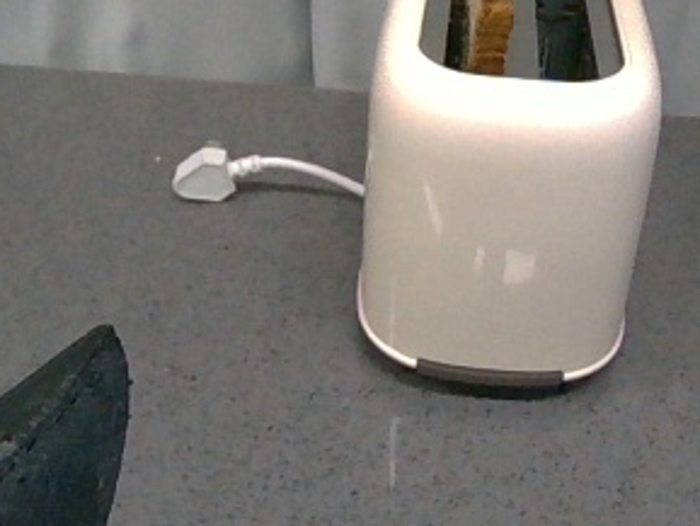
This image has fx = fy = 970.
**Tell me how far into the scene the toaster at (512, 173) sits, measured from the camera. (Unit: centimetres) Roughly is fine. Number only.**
40

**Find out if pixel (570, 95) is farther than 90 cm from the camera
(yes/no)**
No.

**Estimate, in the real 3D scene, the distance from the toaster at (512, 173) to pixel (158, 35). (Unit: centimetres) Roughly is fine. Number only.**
42

